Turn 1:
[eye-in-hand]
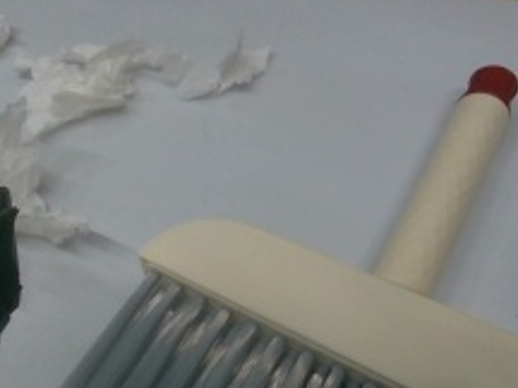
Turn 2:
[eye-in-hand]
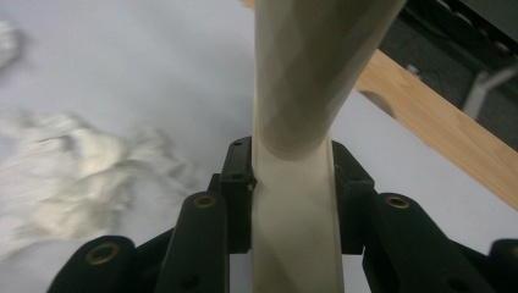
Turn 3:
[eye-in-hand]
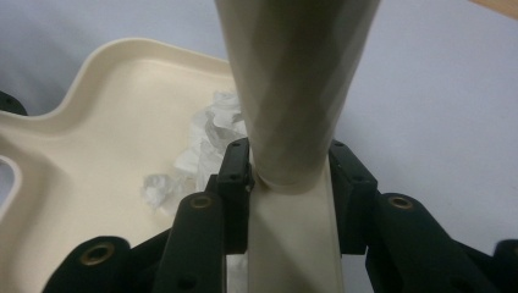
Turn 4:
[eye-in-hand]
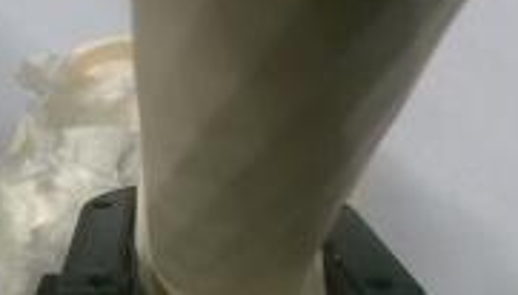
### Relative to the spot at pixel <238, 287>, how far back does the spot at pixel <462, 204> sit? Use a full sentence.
The additional distance from the camera to the spot at pixel <462, 204>, beyond the spot at pixel <238, 287>, is 130mm.

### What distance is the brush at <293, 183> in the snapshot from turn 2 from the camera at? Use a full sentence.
The camera sees the brush at <293, 183> in the snapshot from turn 2 at a depth of 85mm.

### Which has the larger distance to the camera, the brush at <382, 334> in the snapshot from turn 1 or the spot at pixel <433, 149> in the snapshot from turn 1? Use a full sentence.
Between the brush at <382, 334> in the snapshot from turn 1 and the spot at pixel <433, 149> in the snapshot from turn 1, the more distant from the lens is the spot at pixel <433, 149> in the snapshot from turn 1.

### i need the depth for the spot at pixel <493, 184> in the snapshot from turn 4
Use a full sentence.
Looking through the camera, the spot at pixel <493, 184> in the snapshot from turn 4 is about 208mm away.

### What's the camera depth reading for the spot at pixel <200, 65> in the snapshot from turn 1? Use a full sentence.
Measured from the camera, the spot at pixel <200, 65> in the snapshot from turn 1 is 299mm away.

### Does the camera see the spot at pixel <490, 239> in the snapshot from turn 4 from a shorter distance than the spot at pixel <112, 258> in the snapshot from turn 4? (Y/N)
N.

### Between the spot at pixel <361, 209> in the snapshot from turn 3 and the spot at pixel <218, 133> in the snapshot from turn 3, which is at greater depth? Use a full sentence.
Between the spot at pixel <361, 209> in the snapshot from turn 3 and the spot at pixel <218, 133> in the snapshot from turn 3, the greater distance from the camera belongs to the spot at pixel <218, 133> in the snapshot from turn 3.

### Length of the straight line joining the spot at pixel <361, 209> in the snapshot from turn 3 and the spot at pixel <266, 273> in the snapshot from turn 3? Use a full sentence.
distance from the spot at pixel <361, 209> in the snapshot from turn 3 to the spot at pixel <266, 273> in the snapshot from turn 3 is roughly 32mm

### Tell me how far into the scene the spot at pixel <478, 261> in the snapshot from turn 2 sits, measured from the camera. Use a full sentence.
The distance between the lens and the spot at pixel <478, 261> in the snapshot from turn 2 is 62mm.

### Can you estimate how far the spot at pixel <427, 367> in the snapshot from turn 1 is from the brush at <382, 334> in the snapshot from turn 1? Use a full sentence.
The actual distance between the brush at <382, 334> in the snapshot from turn 1 and the spot at pixel <427, 367> in the snapshot from turn 1 is close to 15mm.

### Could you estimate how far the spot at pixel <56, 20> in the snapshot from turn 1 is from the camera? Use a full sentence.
The distance from the camera to the spot at pixel <56, 20> in the snapshot from turn 1 is 346mm.

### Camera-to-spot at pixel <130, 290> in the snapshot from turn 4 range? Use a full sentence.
Looking through the camera, the spot at pixel <130, 290> in the snapshot from turn 4 is about 79mm away.

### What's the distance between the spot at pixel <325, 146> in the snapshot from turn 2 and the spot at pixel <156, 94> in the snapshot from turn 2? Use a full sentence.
The actual distance between the spot at pixel <325, 146> in the snapshot from turn 2 and the spot at pixel <156, 94> in the snapshot from turn 2 is close to 130mm.

